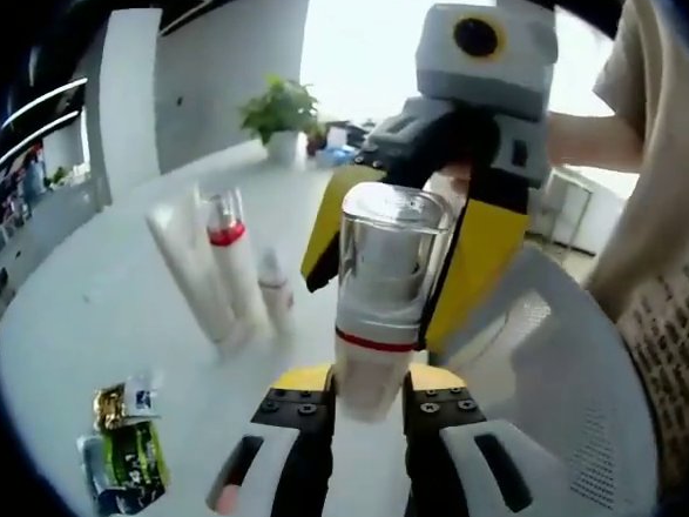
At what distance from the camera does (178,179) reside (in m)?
0.809

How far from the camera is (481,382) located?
206 millimetres

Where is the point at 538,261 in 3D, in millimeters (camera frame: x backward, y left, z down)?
(-182, -181, 3)

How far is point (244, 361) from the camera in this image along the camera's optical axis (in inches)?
9.64

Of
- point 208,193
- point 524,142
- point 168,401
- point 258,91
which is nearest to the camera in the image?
point 524,142

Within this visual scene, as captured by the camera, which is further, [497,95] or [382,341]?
[497,95]

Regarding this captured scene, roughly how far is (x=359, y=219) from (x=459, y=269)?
1.17 inches

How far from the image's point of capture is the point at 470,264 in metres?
0.061

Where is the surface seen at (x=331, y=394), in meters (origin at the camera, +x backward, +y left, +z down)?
(-0.090, 0.006, 0.055)

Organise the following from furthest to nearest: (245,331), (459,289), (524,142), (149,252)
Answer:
(149,252)
(245,331)
(524,142)
(459,289)

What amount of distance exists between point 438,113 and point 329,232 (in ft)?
0.295

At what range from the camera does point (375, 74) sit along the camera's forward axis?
1.756 meters

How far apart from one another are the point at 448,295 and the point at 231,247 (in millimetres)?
211

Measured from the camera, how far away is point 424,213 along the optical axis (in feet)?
0.195

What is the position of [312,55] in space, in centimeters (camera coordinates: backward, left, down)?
(-171.8, 32.6, -186.2)

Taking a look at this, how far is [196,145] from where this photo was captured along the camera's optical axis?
2.314 metres

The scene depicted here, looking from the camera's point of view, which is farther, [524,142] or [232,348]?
[232,348]

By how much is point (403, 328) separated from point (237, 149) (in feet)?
4.755

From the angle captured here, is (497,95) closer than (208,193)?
Yes

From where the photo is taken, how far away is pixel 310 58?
1735 millimetres

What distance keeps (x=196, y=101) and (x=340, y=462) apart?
3.145 metres

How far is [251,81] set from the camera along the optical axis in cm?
191.2

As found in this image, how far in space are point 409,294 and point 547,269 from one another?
0.657 ft
